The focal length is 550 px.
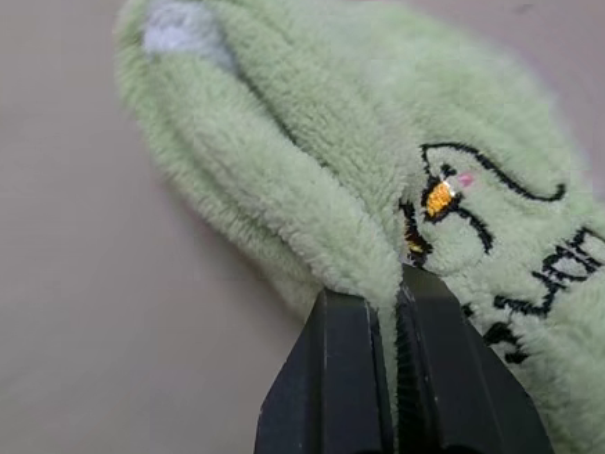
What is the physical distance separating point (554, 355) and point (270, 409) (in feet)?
0.171

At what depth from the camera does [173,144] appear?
0.334 feet

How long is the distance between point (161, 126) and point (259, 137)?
0.073 ft

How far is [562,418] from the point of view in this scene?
3.21 inches

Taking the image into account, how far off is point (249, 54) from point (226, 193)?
24 mm

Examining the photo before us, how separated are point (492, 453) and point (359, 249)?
3.7cm

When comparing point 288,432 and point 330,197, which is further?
point 330,197

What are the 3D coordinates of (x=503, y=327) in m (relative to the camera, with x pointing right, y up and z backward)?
(0.036, -0.018, -0.096)

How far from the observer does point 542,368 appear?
89 millimetres

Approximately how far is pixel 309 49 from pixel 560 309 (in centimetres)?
6.4

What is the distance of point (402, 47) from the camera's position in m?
0.143

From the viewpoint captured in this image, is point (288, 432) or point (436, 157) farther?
point (436, 157)

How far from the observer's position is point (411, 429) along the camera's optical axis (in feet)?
0.225

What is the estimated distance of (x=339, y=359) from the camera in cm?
6.9

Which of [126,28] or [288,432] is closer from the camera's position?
[288,432]

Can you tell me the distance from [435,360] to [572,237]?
0.055 metres

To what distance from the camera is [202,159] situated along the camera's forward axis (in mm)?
95

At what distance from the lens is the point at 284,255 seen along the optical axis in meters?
0.095

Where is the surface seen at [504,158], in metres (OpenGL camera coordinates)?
(0.045, 0.015, -0.120)

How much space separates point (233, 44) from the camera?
0.098m

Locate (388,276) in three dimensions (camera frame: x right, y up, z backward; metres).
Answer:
(0.013, -0.008, -0.085)
